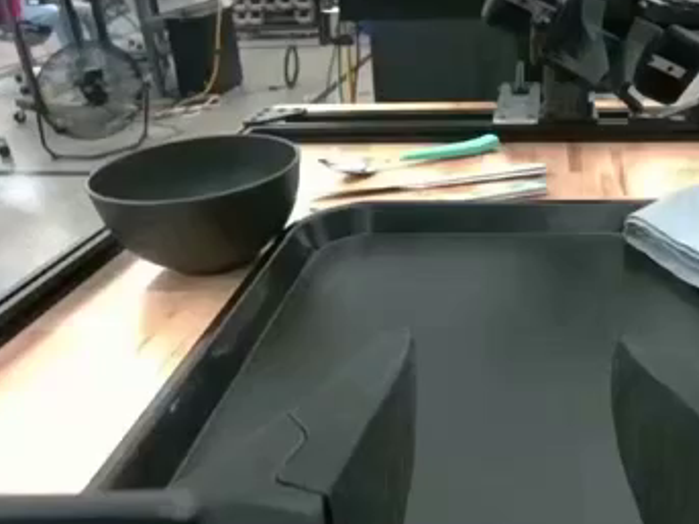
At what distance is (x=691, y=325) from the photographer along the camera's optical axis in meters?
0.38

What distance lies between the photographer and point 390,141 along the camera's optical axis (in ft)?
2.46

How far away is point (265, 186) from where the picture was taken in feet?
1.55

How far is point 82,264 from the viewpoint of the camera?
55.5cm

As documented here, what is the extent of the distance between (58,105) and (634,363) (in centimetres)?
417.8

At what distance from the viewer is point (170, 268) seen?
0.50m

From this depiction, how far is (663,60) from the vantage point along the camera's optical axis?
520 mm

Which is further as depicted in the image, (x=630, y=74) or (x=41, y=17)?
(x=41, y=17)

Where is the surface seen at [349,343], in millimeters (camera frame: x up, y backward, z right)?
(-50, -416, 2)

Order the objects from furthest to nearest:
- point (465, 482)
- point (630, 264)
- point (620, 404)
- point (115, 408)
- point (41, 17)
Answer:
point (41, 17), point (630, 264), point (115, 408), point (465, 482), point (620, 404)

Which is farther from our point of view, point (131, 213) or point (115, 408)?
point (131, 213)

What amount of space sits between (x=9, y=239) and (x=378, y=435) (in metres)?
3.09

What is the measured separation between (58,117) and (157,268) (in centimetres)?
368.5

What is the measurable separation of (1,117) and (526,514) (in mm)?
4651

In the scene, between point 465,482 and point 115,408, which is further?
point 115,408

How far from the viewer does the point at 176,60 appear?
4184 mm

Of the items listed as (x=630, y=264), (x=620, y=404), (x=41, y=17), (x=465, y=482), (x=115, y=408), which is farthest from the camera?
(x=41, y=17)

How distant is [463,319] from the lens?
1.381 feet

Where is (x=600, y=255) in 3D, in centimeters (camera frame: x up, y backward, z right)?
(0.4, -47.6, 18.9)

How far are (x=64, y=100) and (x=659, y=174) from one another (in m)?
3.82

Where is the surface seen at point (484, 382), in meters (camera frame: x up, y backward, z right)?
(-0.064, -0.345, 0.072)

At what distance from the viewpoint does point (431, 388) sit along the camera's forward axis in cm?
35.1

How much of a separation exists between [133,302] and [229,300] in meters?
0.08
